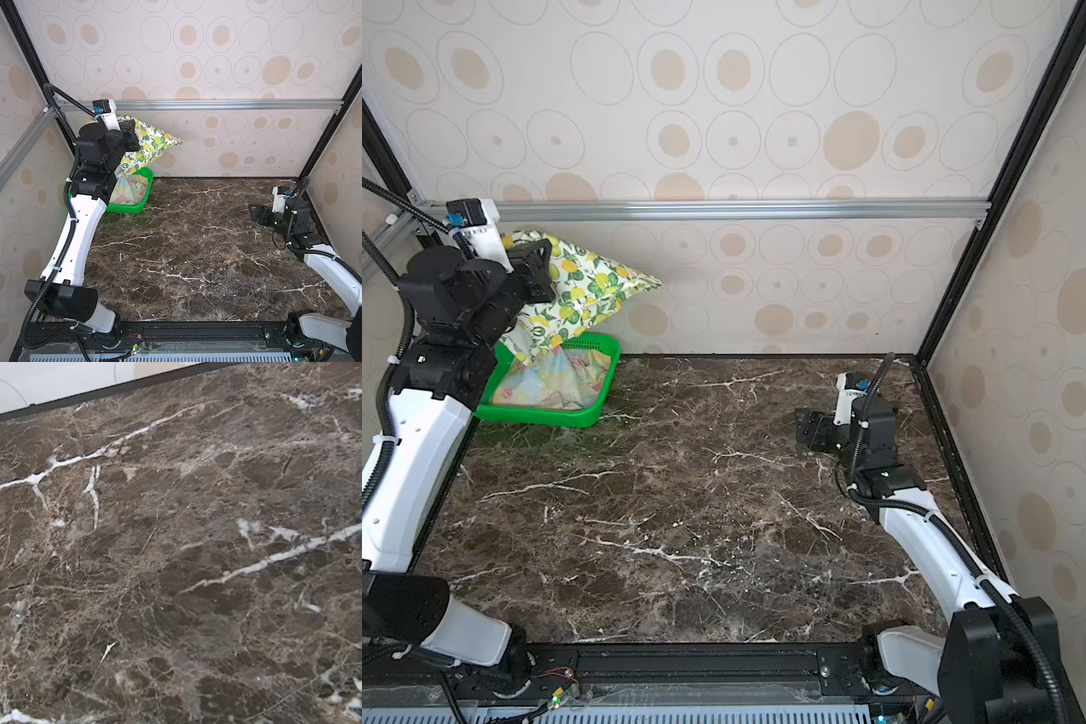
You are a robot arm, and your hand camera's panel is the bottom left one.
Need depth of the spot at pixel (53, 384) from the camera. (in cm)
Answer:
In camera coordinates, the spot at pixel (53, 384) has a depth of 50.5 cm.
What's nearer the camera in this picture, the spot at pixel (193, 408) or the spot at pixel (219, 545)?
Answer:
Out of the spot at pixel (193, 408) and the spot at pixel (219, 545), closest to the camera is the spot at pixel (219, 545).
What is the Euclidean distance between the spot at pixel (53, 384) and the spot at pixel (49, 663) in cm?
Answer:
The spot at pixel (49, 663) lies at a distance from the spot at pixel (53, 384) of about 32.3 cm.
